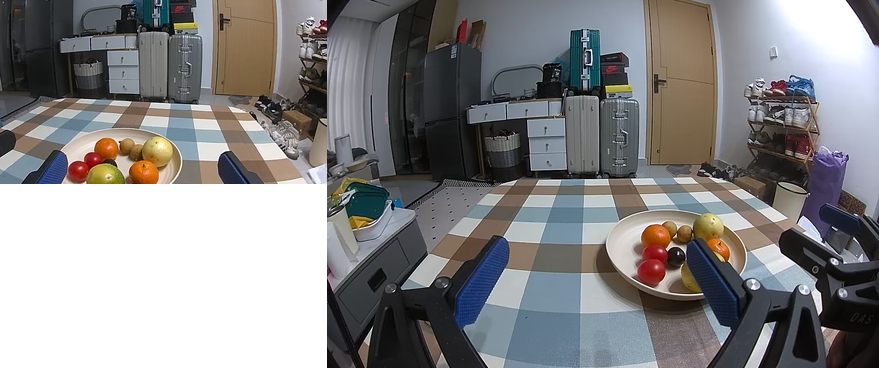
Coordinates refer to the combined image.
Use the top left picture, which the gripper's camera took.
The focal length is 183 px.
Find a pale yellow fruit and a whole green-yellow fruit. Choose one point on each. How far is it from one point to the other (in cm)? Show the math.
Pale yellow fruit: pixel (157, 151), depth: about 28.9 cm
Whole green-yellow fruit: pixel (105, 182), depth: about 20.7 cm
Gap in the image plane: about 7.3 cm
Depth gap = 28.9 - 20.7 = 8.2 cm
Straight-line distance = sqrt(gap in the image plane^2 + depth gap^2) = sqrt(7.3^2 + 8.2^2) = 11.0 cm
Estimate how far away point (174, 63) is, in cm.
210.7
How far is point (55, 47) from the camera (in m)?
2.485
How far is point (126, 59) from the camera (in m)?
2.225
